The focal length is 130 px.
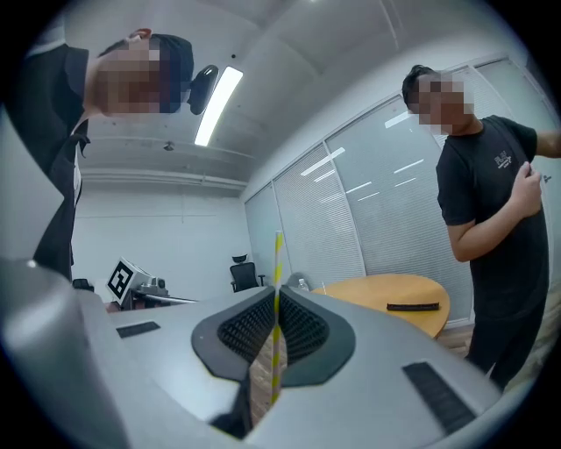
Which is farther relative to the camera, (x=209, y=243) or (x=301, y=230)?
(x=209, y=243)

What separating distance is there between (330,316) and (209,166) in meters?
3.42

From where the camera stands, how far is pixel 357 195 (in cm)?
128.9

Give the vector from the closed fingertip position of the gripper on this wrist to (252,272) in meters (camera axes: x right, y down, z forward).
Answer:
(-0.596, 1.008, 2.579)

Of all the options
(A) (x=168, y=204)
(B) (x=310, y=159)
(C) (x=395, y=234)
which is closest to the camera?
(C) (x=395, y=234)

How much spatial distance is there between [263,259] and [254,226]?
0.72 m

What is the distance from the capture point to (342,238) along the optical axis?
1440mm

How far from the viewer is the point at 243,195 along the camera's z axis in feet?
10.24

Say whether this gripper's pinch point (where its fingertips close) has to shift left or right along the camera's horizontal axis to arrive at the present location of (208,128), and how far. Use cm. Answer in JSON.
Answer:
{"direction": "left", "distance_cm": 96.4}

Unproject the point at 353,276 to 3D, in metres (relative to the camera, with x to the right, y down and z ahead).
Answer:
(0.832, 0.615, 1.330)

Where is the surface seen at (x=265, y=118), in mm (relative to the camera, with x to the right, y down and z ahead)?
(-303, -2076, 2245)

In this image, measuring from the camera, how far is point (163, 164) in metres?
2.19

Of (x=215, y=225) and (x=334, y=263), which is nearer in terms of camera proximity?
(x=334, y=263)

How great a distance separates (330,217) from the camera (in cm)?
154.0

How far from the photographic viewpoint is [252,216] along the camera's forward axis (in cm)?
290.1

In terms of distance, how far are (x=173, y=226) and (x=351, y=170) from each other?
3127 millimetres

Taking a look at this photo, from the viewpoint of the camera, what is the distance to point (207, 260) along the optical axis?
245.1 cm

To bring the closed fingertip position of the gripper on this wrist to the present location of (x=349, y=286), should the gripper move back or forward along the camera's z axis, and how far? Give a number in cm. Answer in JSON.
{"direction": "forward", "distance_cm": 89.1}

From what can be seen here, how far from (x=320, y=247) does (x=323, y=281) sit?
46.7 centimetres

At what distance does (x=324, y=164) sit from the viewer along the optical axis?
1.56 metres

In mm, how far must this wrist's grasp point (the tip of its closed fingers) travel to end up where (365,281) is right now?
1270

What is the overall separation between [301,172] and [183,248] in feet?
8.43

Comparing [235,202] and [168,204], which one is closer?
[168,204]

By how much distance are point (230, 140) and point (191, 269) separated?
2.85 metres

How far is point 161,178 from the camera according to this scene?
1896 mm

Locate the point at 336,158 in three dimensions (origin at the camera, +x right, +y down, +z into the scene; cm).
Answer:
(67.2, -77.4, 143.5)

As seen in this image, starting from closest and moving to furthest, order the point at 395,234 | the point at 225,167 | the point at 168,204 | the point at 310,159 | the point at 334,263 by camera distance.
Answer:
1. the point at 395,234
2. the point at 334,263
3. the point at 310,159
4. the point at 168,204
5. the point at 225,167
